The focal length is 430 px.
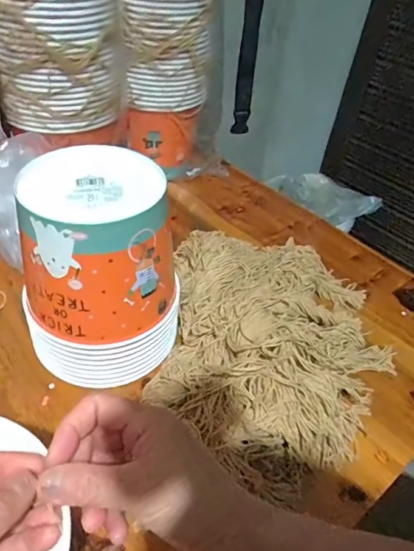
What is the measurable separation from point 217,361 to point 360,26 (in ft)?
4.533

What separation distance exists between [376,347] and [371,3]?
125.8 centimetres

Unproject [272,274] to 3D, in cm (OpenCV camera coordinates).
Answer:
(8.1, -0.1, 54.5)

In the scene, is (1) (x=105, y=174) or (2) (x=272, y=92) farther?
(2) (x=272, y=92)

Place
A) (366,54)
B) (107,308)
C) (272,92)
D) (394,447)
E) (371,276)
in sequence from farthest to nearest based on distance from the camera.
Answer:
(272,92) > (366,54) > (371,276) > (394,447) > (107,308)

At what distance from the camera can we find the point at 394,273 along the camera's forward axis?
24.99 inches

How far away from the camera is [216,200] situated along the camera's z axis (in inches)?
30.42

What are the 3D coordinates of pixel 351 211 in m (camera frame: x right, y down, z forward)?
(0.435, -0.193, 1.318)

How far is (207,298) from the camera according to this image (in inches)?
19.48

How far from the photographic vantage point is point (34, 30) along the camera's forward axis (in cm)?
50.1

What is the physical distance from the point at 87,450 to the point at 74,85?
0.466m

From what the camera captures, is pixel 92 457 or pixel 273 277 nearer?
pixel 92 457

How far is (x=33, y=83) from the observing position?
1.777 feet

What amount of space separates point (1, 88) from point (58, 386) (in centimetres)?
38.3

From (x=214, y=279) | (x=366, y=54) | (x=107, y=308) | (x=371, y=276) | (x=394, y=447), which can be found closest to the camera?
(x=107, y=308)

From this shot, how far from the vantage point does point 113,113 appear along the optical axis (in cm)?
62.1

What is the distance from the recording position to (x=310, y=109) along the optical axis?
159.8cm

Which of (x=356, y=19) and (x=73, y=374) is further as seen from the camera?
(x=356, y=19)

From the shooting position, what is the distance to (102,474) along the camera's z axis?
23.4 centimetres

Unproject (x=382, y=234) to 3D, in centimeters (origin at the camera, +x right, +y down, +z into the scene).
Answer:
(63.6, -14.9, 159.0)

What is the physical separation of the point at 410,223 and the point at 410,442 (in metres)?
1.186

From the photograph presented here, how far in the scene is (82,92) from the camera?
1.860ft

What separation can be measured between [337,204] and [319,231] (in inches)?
26.60
